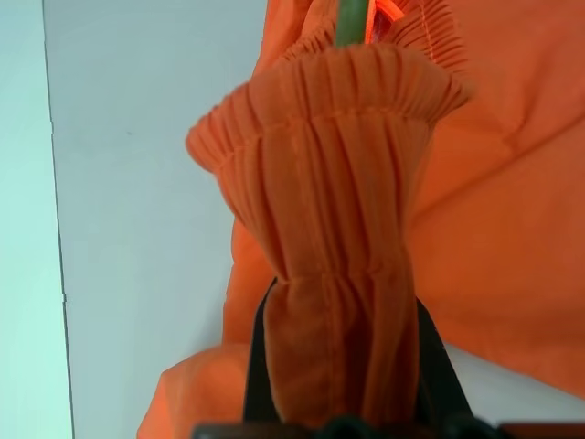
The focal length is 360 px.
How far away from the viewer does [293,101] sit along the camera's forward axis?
0.209 feet

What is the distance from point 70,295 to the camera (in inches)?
8.79

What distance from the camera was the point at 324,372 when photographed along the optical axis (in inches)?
2.47

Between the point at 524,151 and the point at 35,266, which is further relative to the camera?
the point at 35,266

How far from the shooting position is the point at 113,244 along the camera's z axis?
0.227 meters

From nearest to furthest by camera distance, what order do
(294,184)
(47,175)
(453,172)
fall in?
(294,184), (453,172), (47,175)

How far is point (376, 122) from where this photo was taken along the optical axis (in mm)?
65

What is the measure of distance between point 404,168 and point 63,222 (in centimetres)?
24.8

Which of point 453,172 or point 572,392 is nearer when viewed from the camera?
point 572,392

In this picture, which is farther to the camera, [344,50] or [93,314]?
[93,314]

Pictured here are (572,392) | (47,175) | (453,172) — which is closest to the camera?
(572,392)

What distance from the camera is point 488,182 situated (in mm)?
173

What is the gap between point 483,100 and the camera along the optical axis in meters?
0.184

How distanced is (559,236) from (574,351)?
48mm

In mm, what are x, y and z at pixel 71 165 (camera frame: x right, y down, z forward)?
(-157, -37, 258)

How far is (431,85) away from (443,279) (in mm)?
117

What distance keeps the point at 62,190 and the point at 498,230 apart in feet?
0.893

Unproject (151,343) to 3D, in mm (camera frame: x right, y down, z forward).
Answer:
(-76, 70, 198)

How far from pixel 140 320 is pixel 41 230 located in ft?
0.345

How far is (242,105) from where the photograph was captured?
0.216 ft

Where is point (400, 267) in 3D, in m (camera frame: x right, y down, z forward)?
(0.021, 0.009, 0.067)

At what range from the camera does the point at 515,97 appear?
0.590ft

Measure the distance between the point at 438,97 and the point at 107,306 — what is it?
0.213 m
